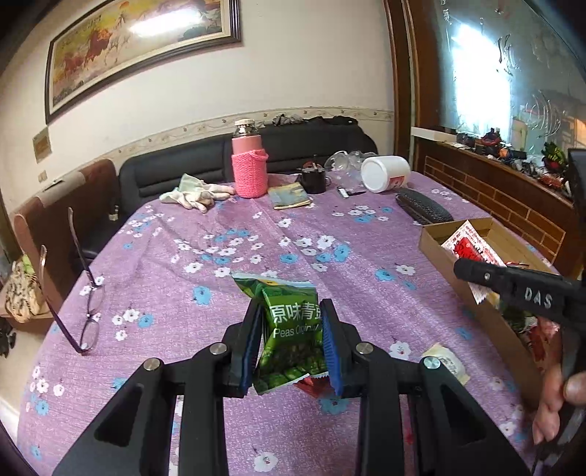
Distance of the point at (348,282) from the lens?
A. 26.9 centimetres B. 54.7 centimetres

A. 26.9 centimetres

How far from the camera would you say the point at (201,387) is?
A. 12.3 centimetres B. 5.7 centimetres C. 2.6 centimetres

B. 5.7 centimetres

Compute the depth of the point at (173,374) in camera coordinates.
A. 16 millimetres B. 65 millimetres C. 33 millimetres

B. 65 millimetres

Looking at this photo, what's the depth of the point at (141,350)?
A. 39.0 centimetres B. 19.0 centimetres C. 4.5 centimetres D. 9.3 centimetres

B. 19.0 centimetres

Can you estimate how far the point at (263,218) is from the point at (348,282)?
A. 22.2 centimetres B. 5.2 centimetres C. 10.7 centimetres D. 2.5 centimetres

A. 22.2 centimetres

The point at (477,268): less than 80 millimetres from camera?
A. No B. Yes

A. No

